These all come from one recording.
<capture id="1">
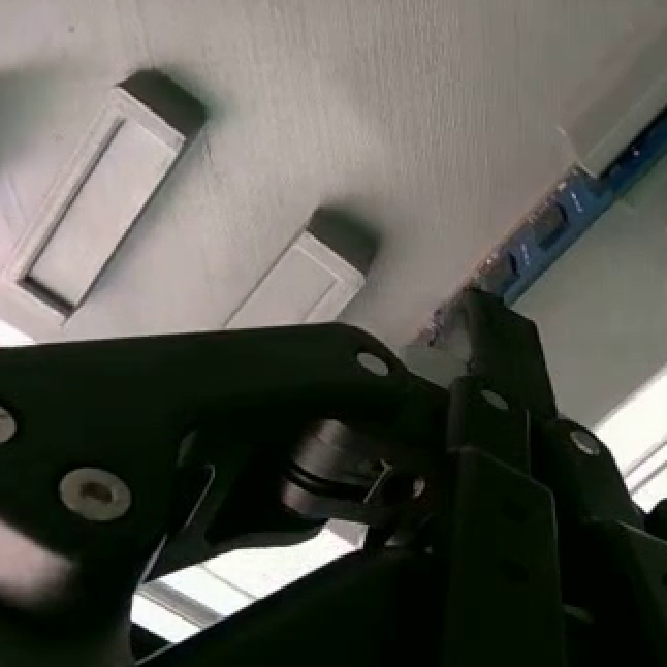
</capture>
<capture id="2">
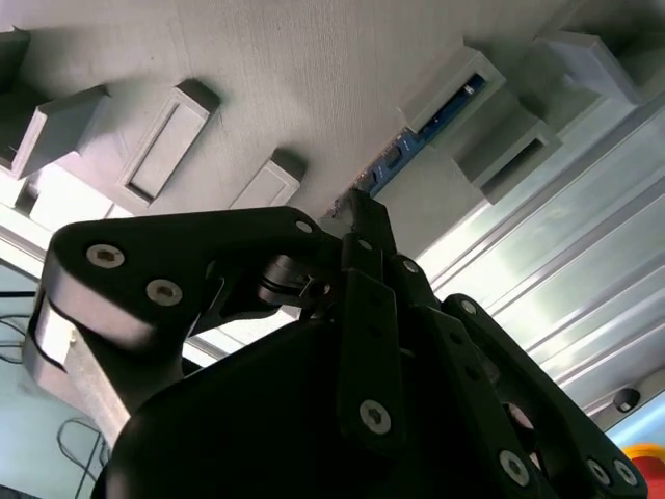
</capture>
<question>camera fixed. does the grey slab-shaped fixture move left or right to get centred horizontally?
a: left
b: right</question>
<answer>b</answer>
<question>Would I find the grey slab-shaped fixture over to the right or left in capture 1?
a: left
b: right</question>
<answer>a</answer>
